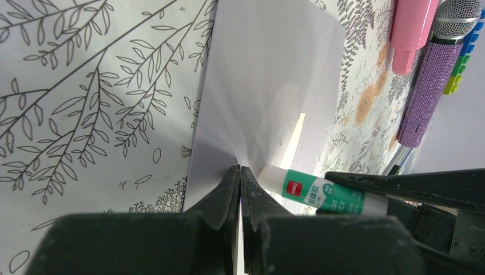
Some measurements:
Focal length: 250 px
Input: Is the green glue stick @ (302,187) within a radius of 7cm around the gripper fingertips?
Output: yes
